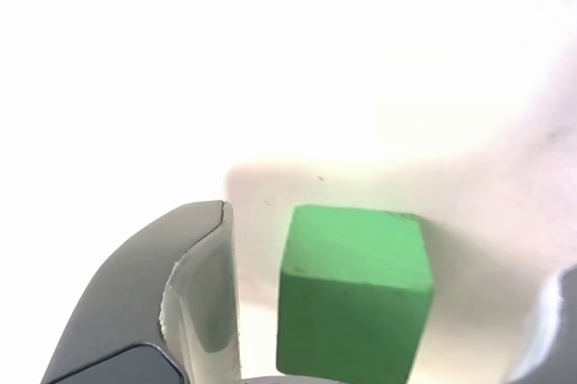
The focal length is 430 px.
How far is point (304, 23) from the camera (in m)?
0.118
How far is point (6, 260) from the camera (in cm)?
19.8
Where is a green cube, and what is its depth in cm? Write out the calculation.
Pixel: (356, 289)
Endpoints: (280, 287), (429, 306)
Apparent size = √((429 − 280)² + (306 − 287)²) = 150 px
True size ≈ 3.7 cm
Depth = focal length × true size ÷ apparent size = 430 × 3.7 ÷ 150 = 10.6 cm
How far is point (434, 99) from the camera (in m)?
0.120
